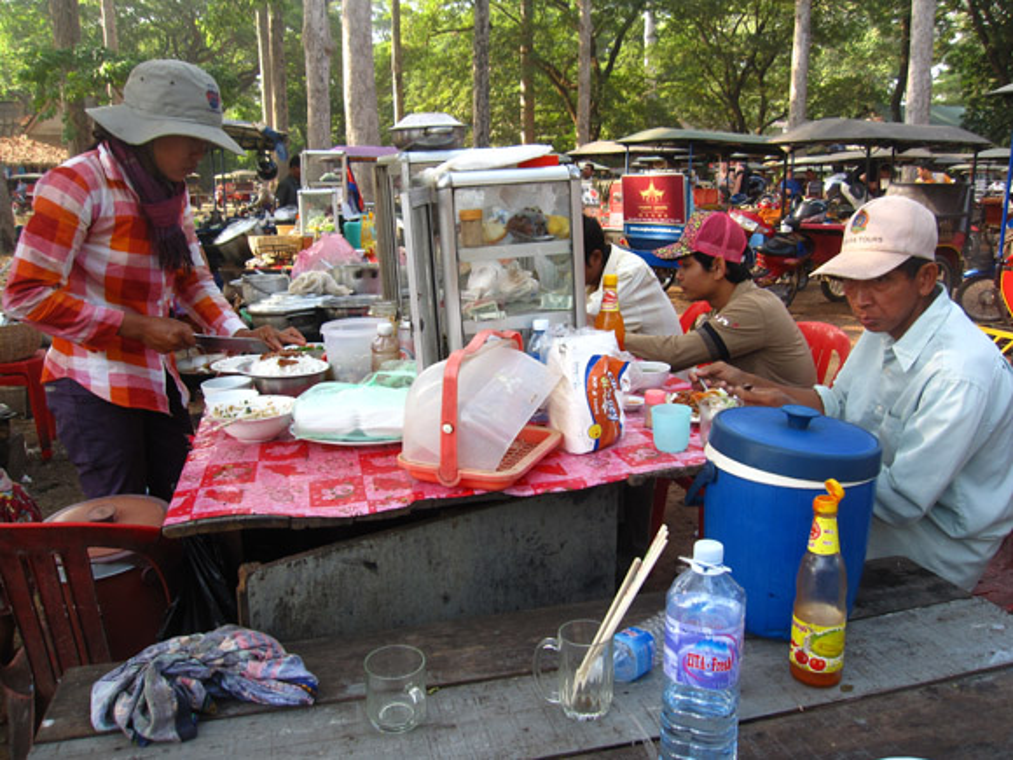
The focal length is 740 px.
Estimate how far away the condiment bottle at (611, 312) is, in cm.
272.1
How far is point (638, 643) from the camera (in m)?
1.485
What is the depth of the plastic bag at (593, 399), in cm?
207.2
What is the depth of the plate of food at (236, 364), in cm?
290.8
